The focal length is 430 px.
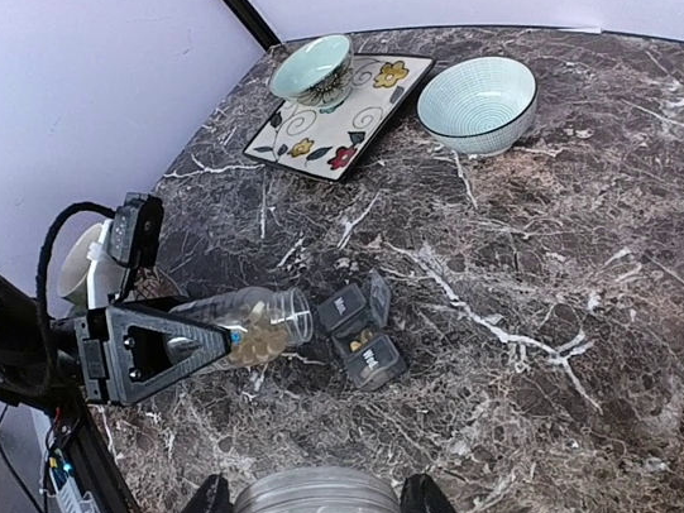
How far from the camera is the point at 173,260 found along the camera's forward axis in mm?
560

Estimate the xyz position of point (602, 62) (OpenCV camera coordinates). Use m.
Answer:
(0.276, -0.206, 0.371)

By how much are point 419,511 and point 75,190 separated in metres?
0.786

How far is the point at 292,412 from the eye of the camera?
34.4 centimetres

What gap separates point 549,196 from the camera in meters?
0.330

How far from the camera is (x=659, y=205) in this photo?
0.273m

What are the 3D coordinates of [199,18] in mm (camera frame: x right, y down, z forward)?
(-276, -478, 741)

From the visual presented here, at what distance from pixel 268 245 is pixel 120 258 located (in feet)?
0.693

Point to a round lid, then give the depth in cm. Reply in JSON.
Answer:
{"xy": [319, 509], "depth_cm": 7.2}

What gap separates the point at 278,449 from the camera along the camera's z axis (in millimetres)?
330

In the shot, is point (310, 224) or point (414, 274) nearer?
point (414, 274)

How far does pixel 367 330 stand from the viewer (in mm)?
337

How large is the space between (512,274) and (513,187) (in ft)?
0.282

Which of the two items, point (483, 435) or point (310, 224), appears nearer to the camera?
point (483, 435)

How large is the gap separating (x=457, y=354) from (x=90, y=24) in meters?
0.772

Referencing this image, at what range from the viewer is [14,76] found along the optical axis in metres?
0.533

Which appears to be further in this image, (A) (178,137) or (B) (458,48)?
(A) (178,137)

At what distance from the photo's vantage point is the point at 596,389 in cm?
23.9
